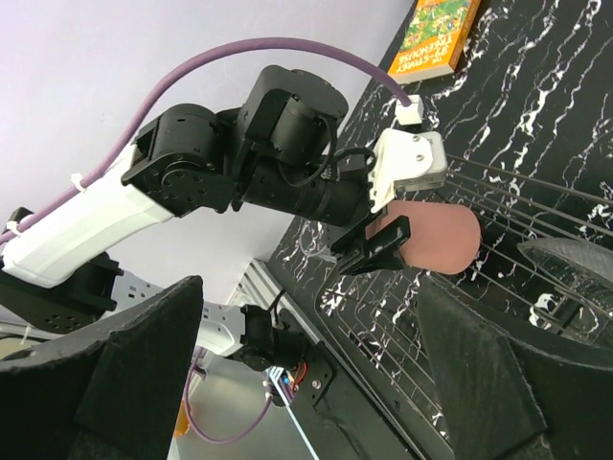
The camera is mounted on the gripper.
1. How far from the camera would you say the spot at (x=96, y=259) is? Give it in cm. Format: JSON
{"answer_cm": 43.8}
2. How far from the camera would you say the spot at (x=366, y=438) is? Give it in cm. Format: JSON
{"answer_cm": 50.0}
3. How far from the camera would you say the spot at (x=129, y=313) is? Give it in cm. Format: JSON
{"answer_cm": 10.2}
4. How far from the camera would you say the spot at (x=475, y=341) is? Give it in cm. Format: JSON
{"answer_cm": 9.3}
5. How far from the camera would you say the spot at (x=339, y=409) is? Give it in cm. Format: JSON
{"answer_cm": 55.1}
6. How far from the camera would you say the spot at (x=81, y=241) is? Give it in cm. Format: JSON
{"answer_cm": 34.5}
